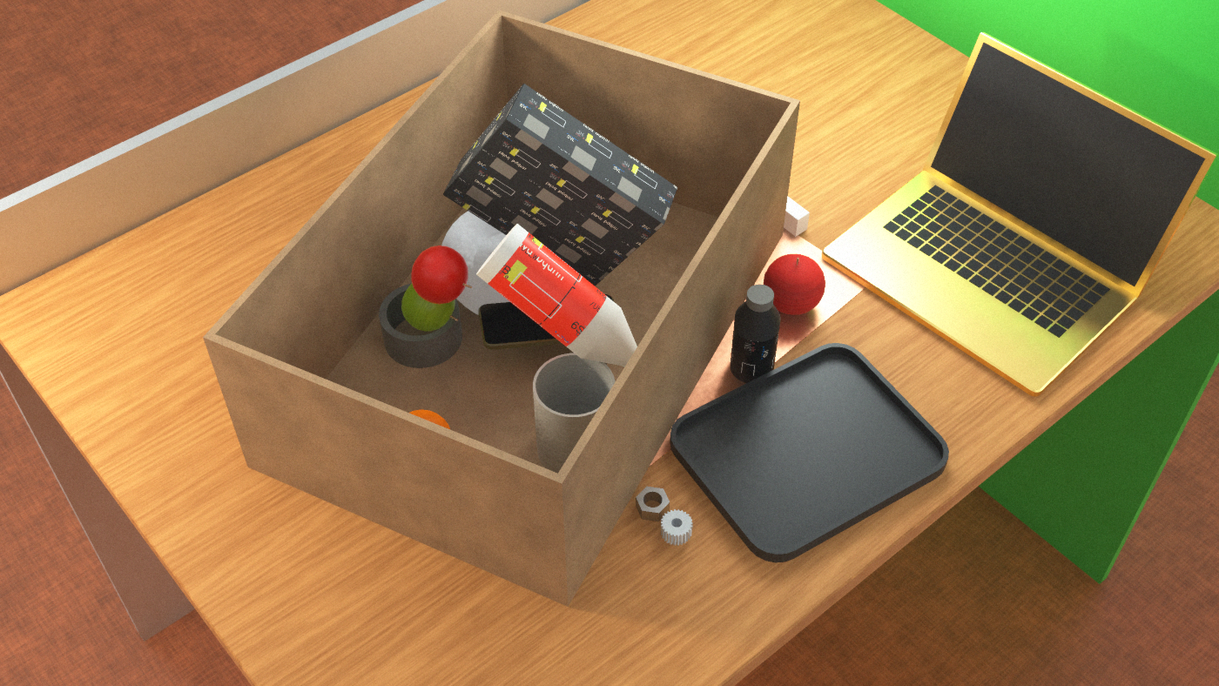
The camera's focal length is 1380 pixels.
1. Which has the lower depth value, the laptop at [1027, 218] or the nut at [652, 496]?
The nut
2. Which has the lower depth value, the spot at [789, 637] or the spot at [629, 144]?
The spot at [789, 637]
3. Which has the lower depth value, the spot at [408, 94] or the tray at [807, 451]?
The tray at [807, 451]
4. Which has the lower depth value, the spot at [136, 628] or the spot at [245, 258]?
The spot at [245, 258]
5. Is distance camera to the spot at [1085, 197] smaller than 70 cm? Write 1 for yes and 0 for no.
0
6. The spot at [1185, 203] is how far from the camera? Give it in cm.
160 cm
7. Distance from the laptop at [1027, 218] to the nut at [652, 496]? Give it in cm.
63 cm
